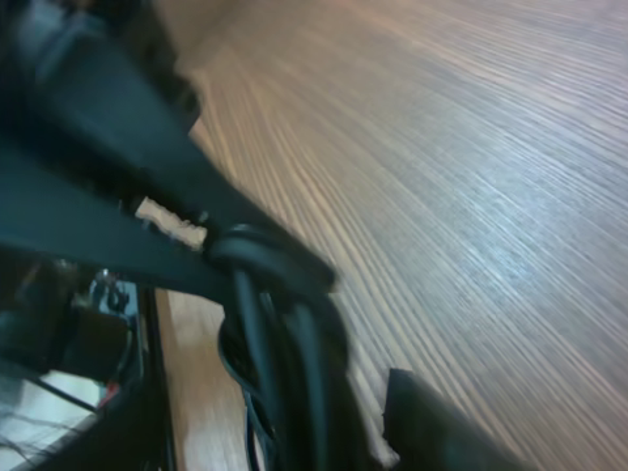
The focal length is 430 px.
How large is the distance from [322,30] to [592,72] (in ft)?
0.987

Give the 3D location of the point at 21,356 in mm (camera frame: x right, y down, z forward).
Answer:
(-216, 90, 297)

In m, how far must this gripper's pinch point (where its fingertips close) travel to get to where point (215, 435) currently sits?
0.257

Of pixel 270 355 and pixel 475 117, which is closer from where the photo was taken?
pixel 270 355

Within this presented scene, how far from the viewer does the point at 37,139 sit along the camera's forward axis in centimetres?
8.8

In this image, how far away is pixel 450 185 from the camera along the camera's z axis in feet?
0.913

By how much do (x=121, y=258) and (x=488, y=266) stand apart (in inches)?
8.08

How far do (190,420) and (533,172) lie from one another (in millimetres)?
304

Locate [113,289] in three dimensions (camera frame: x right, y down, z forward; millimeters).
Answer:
(-223, 60, 454)

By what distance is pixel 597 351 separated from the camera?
19.3 cm

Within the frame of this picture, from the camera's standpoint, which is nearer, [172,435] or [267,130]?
[172,435]

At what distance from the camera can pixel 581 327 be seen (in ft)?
0.657

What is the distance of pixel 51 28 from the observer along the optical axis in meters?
0.085

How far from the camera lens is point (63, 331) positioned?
33.8cm

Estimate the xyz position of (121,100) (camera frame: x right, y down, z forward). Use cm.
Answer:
(-4.1, -2.9, 8.7)

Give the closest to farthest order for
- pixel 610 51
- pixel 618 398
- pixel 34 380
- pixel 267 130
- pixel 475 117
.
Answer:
pixel 618 398, pixel 610 51, pixel 475 117, pixel 34 380, pixel 267 130

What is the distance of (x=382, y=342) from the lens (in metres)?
0.260

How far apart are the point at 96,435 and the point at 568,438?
0.195 metres

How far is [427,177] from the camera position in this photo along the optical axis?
0.293 meters

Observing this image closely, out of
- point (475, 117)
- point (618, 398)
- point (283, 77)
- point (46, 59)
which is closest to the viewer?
point (46, 59)

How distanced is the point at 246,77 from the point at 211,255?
510 millimetres

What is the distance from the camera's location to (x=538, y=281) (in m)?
0.221

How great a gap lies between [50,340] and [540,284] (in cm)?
34.8

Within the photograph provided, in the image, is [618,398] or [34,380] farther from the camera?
[34,380]

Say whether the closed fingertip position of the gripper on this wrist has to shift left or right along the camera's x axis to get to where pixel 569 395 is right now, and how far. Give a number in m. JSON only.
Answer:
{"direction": "right", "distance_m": 0.118}

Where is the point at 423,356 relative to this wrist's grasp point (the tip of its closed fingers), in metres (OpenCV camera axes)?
(0.068, 0.033, 0.146)

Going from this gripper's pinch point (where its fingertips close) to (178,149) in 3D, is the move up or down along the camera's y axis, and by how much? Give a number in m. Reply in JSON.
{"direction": "up", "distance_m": 0.053}
